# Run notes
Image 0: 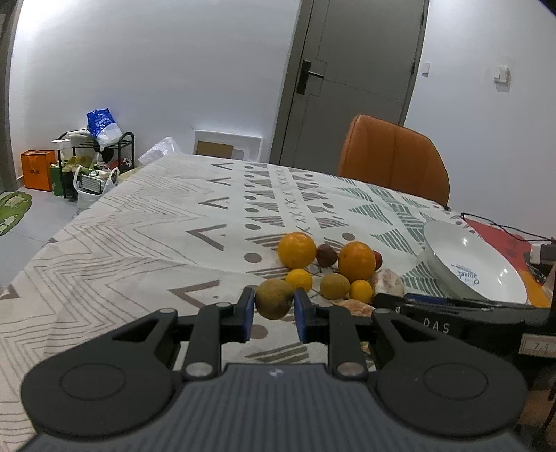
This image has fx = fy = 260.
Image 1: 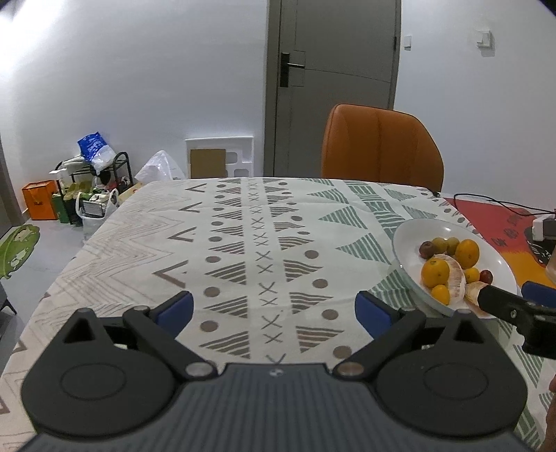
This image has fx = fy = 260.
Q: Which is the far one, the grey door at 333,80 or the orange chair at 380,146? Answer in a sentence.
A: When the grey door at 333,80 and the orange chair at 380,146 are compared by camera distance, the farther is the grey door.
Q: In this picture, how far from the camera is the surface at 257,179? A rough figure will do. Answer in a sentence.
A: From where the picture was taken, the surface at 257,179 is about 55 centimeters away.
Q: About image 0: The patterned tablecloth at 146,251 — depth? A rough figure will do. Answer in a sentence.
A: In camera coordinates, the patterned tablecloth at 146,251 has a depth of 24 centimeters.
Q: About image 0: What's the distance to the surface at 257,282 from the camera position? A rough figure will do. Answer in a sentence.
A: The surface at 257,282 has a depth from the camera of 24 centimeters.
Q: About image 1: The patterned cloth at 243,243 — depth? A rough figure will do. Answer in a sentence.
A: By my estimate, the patterned cloth at 243,243 is 35 centimeters from the camera.
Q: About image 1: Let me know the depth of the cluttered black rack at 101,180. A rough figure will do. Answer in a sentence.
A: The estimated depth of the cluttered black rack at 101,180 from the camera is 156 centimeters.
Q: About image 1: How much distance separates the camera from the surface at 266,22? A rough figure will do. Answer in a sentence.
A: The camera sees the surface at 266,22 at a depth of 123 centimeters.
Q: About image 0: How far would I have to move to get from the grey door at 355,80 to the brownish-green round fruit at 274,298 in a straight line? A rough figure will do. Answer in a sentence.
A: As the crow flies, the grey door at 355,80 to the brownish-green round fruit at 274,298 is 178 centimeters.
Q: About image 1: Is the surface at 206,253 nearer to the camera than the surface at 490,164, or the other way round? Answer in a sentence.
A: When the surface at 490,164 and the surface at 206,253 are compared by distance to the camera, the closer is the surface at 206,253.
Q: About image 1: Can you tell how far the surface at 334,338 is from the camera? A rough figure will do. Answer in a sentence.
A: The surface at 334,338 lies at roughly 24 centimeters from the camera.
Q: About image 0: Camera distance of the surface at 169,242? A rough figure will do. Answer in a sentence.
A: The surface at 169,242 is at a depth of 26 centimeters.
